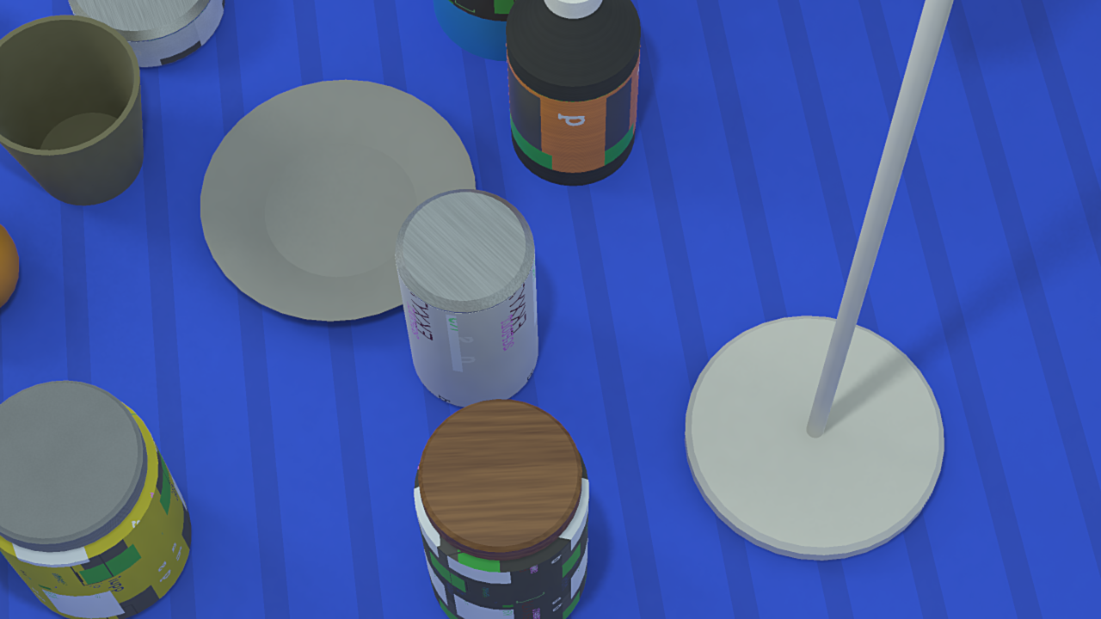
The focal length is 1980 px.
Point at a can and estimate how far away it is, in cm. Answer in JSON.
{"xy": [469, 296], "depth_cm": 92.1}
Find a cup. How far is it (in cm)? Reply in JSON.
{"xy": [71, 107], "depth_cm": 109.8}
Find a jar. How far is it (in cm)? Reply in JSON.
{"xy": [88, 503], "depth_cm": 88.5}
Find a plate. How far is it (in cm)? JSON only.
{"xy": [326, 195], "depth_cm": 108.0}
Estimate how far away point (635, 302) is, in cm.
105.5
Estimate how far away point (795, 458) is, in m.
1.00
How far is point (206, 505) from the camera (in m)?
1.01
